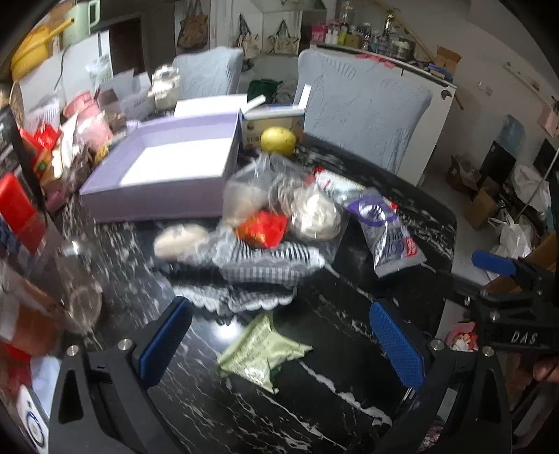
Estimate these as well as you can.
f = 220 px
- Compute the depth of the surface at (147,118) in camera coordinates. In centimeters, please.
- 53.1 centimeters.
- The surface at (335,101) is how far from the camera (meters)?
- 0.555 meters.
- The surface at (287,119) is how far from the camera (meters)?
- 0.342 meters.
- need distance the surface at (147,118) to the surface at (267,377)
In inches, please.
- 30.0 inches.
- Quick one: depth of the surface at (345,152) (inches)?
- 15.3 inches.
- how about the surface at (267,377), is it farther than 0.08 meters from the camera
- Yes.
